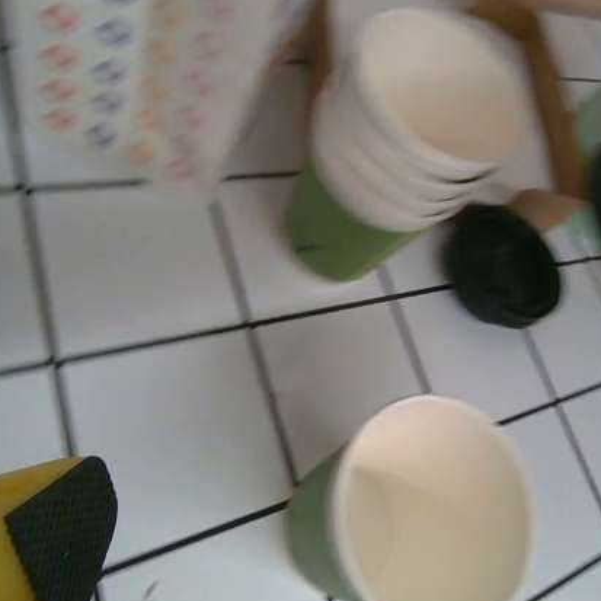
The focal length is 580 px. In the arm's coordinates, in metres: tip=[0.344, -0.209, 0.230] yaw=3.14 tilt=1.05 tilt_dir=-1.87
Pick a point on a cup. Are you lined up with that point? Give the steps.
Cup: pixel (409, 524)
Where the gripper would land if lowered vertically: (173, 563)
Gap right in the picture ≈ 0.114 m
Gap up in the picture ≈ 0.020 m
Picture right, in the arm's axes = (cos(yaw), sin(yaw)) = (cos(3.14), sin(3.14)) = (-1.000, 0.002)
Picture up, in the arm's axes = (-sin(yaw), cos(yaw)) = (-0.002, -1.000)
Move = gap right × picture right + gap up × picture up = 0.114 × (-1.000, 0.002) + 0.020 × (-0.002, -1.000) = (-0.114, -0.020) m
Target = tip + move = (0.344, -0.209) + (-0.114, -0.020) = (0.230, -0.229) m
Distance to move = √((-0.114)² + (-0.020)²) = 0.116 m
Lined up (within 0.02 m)? 0.116 ≥ 0.02, so no
